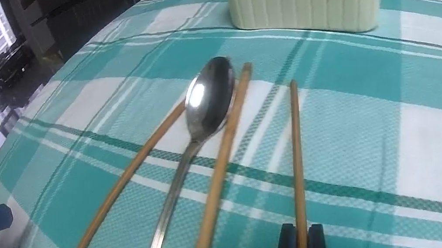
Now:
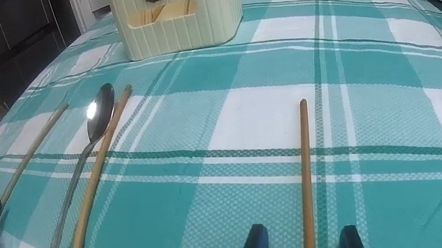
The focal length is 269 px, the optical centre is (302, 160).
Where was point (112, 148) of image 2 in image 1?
[236, 159]
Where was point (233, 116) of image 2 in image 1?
[418, 146]
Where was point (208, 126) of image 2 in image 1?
[388, 155]
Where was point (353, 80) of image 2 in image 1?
out of view
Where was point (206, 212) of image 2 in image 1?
out of view
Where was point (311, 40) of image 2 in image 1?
out of view
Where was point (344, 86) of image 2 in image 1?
out of view
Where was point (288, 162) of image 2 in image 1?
out of view
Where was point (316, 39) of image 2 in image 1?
out of view
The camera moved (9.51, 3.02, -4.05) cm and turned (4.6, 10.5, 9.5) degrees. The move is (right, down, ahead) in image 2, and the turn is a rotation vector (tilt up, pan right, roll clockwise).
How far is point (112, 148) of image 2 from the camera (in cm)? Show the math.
Match in image 1: (236, 159)
Lens distortion: too large to triangulate
Depth by eye: about 18.5 cm
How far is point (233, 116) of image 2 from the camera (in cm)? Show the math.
Match in image 1: (418, 146)
Lens distortion: too large to triangulate
Depth by eye: about 20.5 cm
